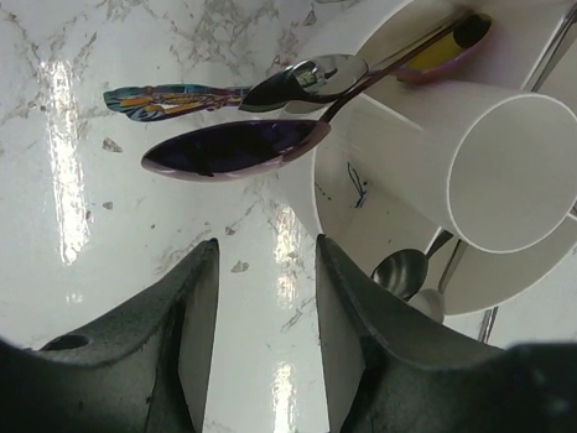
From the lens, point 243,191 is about 0.28 meters away.
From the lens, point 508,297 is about 0.24 meters away.
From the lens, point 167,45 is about 0.24 meters away.
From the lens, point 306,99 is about 0.14 meters away.
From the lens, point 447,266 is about 0.24 meters away.
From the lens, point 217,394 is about 0.33 meters away.
